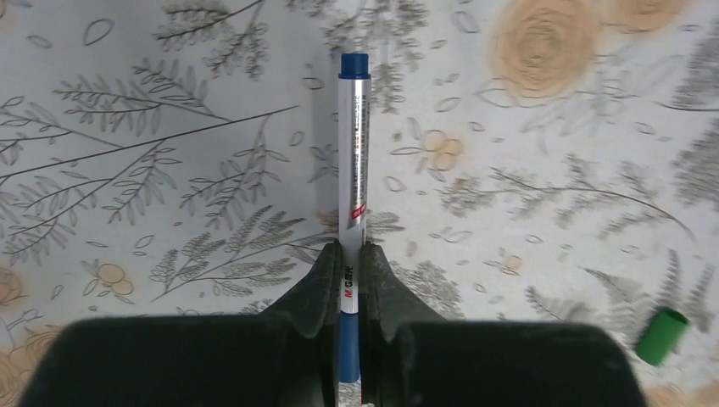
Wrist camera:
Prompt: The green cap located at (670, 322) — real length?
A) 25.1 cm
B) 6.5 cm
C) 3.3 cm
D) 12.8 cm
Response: C

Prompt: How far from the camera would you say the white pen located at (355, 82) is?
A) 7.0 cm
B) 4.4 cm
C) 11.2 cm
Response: C

